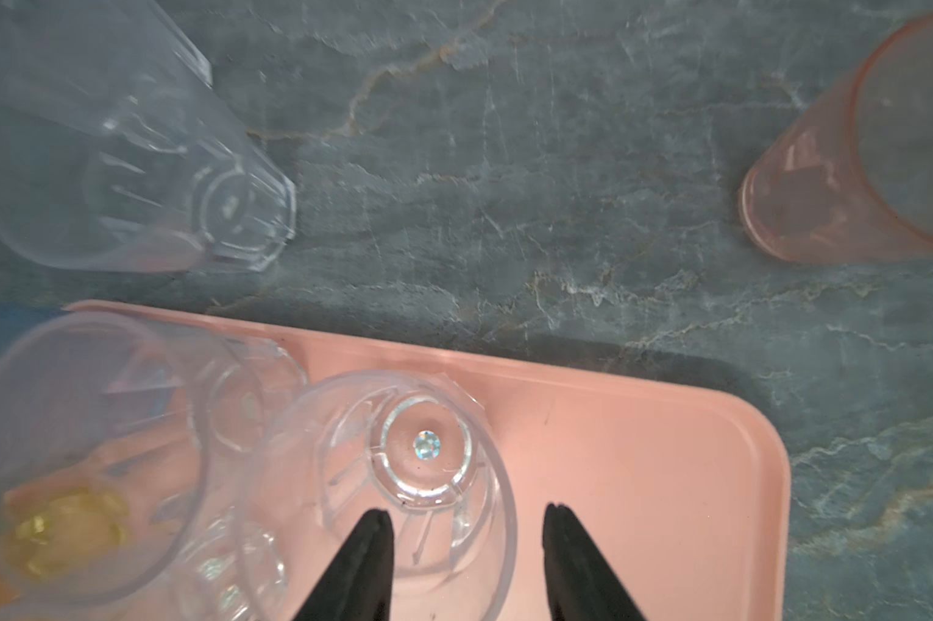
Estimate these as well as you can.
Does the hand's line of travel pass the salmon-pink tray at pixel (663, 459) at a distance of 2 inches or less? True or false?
false
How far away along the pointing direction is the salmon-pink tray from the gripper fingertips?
roughly 3.1 inches
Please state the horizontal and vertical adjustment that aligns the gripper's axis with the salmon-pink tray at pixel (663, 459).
3.8 inches right / 2.7 inches down
